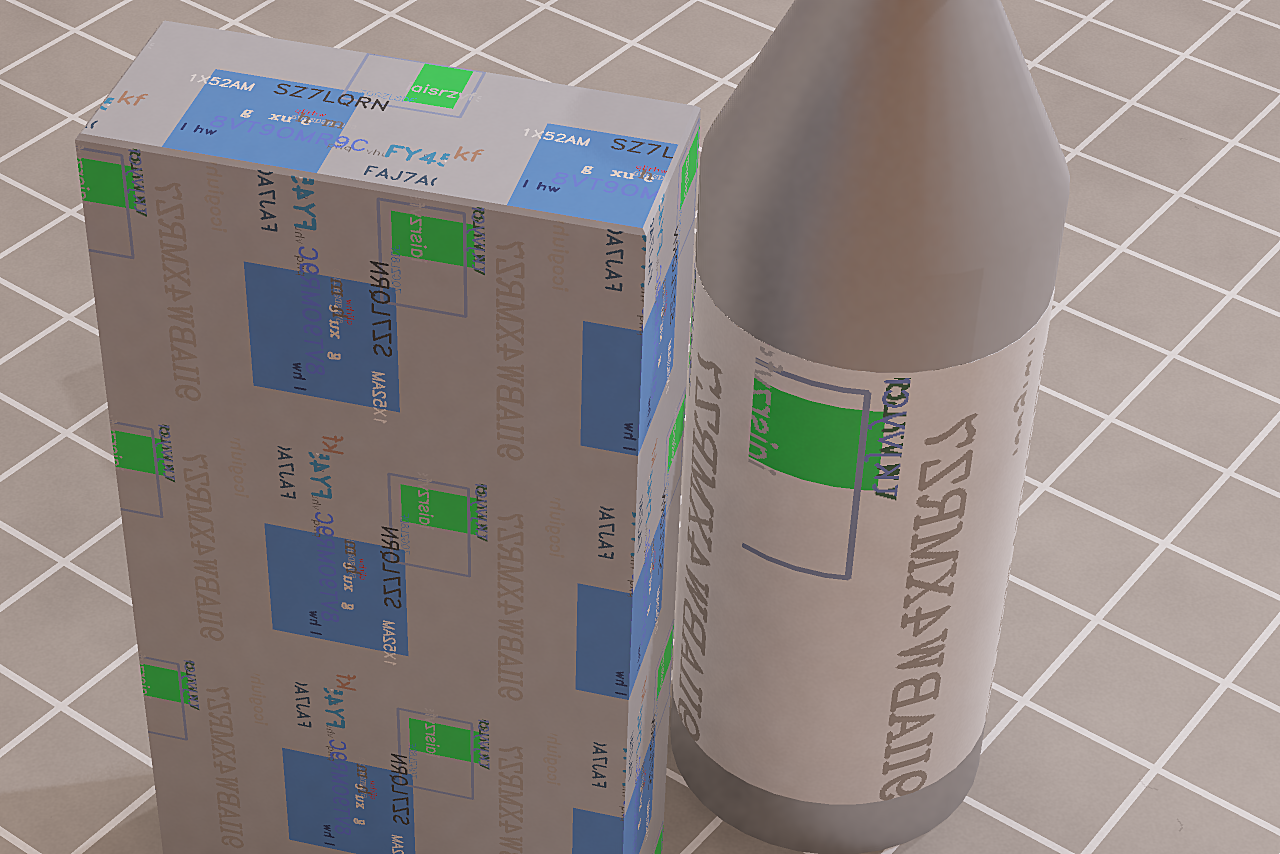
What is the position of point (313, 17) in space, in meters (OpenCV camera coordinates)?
(-0.095, -0.119, 0.788)

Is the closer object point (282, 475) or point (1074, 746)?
point (282, 475)

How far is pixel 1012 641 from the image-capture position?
59.7cm

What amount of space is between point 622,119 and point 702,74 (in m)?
0.346

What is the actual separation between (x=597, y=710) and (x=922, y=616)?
7.1cm

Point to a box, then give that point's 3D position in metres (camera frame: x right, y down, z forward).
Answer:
[394, 443], at (-0.040, 0.003, 0.445)

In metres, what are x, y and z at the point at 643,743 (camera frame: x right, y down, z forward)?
(0.001, 0.058, 0.495)

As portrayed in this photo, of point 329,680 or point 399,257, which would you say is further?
point 329,680

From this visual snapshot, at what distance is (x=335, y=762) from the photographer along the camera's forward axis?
1.635 ft

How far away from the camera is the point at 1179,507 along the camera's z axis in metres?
0.633

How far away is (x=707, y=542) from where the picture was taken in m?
0.515

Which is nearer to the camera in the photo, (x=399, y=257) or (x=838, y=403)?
(x=399, y=257)

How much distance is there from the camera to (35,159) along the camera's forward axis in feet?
2.389

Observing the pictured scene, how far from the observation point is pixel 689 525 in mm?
523

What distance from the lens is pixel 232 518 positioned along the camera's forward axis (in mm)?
465

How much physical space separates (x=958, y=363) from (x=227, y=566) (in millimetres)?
132

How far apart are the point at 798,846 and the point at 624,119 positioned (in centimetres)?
18.1

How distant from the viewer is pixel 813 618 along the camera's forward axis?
0.507m
